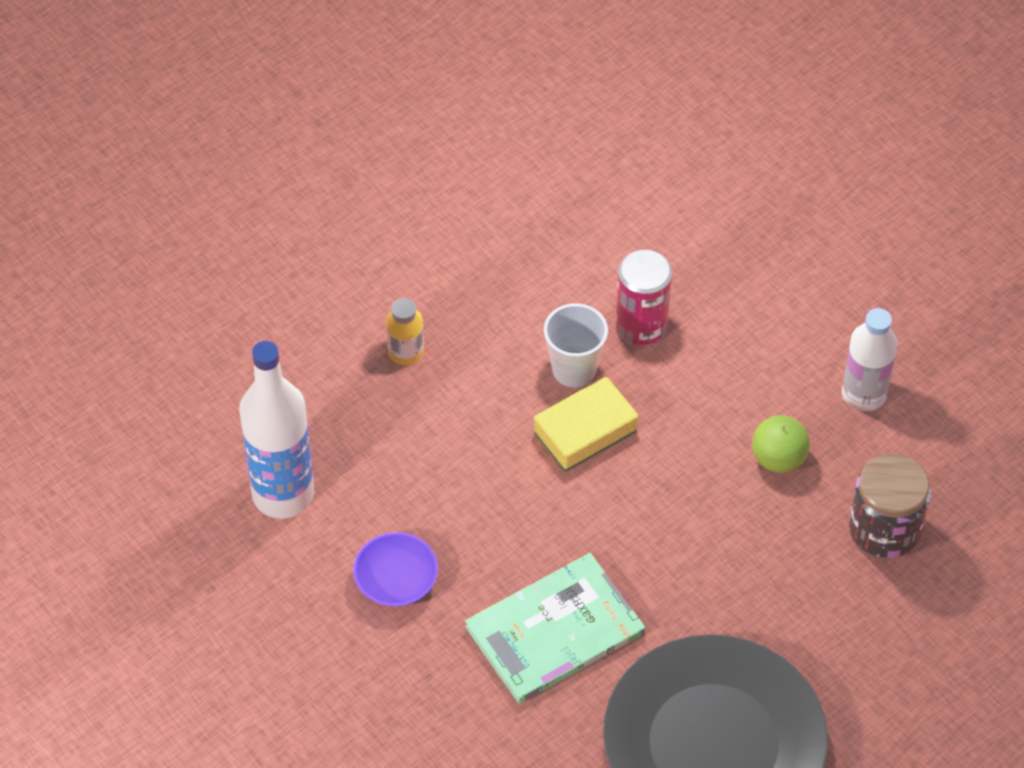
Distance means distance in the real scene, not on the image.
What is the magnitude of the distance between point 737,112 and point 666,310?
387 mm

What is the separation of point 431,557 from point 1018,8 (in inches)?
46.81

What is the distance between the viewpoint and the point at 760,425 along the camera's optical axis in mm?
3324

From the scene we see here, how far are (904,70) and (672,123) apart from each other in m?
0.330

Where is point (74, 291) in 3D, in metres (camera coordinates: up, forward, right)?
(0.118, 3.493, -0.559)

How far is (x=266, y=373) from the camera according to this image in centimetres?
308.9

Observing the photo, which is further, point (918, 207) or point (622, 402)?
point (918, 207)

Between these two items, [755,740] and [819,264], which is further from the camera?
[819,264]

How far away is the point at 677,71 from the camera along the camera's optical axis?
370.0 centimetres

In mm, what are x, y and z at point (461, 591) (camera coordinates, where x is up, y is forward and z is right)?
(-247, 3251, -60)

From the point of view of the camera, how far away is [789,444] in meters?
3.296

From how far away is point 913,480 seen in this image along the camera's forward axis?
321.3 cm

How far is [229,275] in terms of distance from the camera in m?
3.508

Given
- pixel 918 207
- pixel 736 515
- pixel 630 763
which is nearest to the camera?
pixel 630 763

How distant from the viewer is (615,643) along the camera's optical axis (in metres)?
3.195

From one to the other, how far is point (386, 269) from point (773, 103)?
582mm

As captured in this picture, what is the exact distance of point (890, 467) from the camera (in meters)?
3.223
